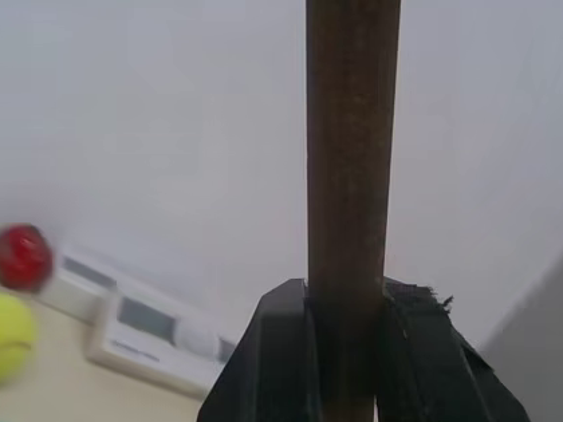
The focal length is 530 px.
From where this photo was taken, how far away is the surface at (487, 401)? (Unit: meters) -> About 0.063 m.
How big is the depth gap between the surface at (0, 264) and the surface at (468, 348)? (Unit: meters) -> About 0.385 m.
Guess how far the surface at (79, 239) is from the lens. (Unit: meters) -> About 0.581 m.
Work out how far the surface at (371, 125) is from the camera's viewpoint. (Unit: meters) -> About 0.075 m.
